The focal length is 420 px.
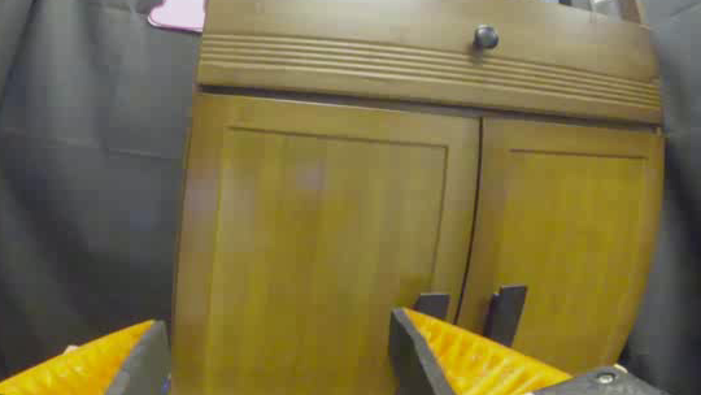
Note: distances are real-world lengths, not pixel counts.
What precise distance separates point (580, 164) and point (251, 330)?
16.06 inches

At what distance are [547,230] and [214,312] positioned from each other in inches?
14.22

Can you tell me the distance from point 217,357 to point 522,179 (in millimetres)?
376

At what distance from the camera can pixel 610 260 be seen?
455 millimetres

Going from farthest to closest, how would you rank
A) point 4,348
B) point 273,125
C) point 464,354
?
point 4,348 > point 273,125 > point 464,354

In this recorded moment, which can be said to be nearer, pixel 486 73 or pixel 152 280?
pixel 486 73

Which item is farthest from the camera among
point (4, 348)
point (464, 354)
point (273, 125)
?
point (4, 348)

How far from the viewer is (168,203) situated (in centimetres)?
87.5

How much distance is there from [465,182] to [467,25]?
187 mm

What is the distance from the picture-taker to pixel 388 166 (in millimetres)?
396

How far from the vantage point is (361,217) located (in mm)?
397

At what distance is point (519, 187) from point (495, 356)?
0.33 metres

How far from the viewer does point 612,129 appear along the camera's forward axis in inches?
16.97

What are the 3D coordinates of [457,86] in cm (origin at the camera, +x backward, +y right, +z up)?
(-39.8, 11.2, 12.2)

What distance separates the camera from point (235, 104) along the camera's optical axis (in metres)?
0.37

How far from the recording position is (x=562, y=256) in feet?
1.44

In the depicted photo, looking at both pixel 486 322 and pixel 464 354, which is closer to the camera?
pixel 464 354

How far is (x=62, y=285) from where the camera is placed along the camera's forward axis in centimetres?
78.6

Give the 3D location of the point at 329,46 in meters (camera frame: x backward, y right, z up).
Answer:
(-0.380, -0.018, 0.166)

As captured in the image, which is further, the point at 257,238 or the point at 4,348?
the point at 4,348

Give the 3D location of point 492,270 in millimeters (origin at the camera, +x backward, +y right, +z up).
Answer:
(-420, 152, -92)

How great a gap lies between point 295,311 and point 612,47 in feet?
1.66

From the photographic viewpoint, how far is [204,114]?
0.36m
